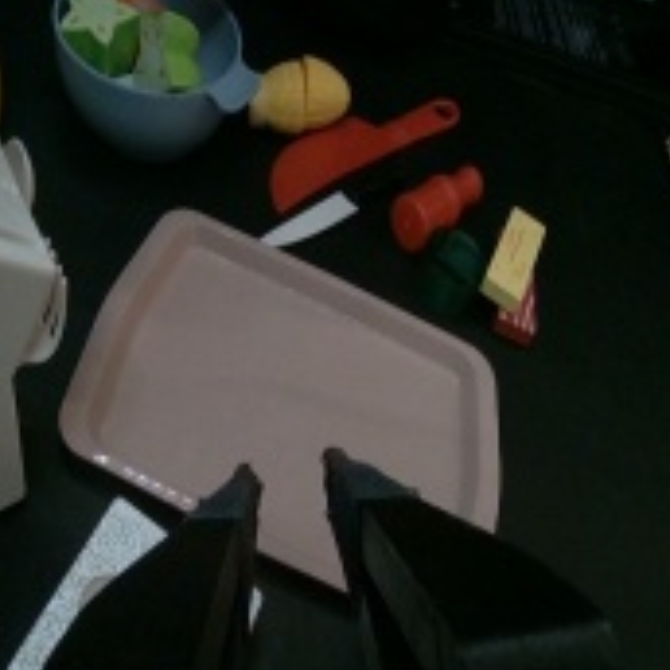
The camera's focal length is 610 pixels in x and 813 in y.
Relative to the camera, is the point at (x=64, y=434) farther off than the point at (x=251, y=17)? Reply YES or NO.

NO

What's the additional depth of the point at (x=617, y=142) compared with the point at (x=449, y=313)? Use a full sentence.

The front-to-back separation from the point at (x=449, y=313) back to the point at (x=617, y=142) is 19.0 cm.

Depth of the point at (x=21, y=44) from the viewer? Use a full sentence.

Measured from the camera, the point at (x=21, y=44) is 45.5 cm away.

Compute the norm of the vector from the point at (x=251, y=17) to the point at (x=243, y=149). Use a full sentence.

Between the point at (x=251, y=17) and the point at (x=243, y=149), the distance is 15.1 cm.

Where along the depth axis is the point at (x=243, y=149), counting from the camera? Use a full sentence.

The camera's distance to the point at (x=243, y=149) comes out to 45.7 cm.

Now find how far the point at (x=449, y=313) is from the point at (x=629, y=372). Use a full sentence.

In the real scene, the point at (x=629, y=372) and the point at (x=449, y=313) are separated by 13.6 cm, point to point.

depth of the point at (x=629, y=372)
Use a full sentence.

From the lens, the point at (x=629, y=372) is about 45.0 cm away.

